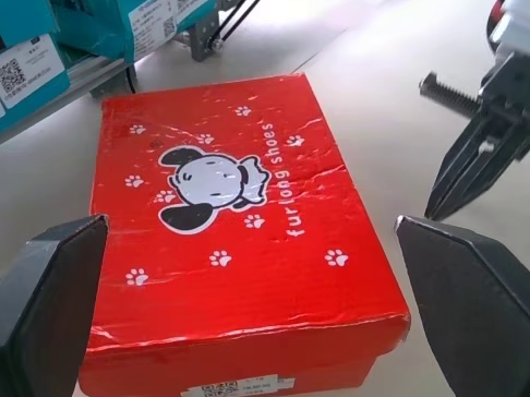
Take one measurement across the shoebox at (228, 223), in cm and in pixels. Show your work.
Real size ≈ 21.3 cm
Opposite edges: (212, 85), (250, 396)
Size in the image = √((250 - 212)² + (396 - 85)²) = 313 px
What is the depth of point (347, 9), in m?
0.547
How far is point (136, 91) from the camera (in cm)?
45.1
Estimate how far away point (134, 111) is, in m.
0.305
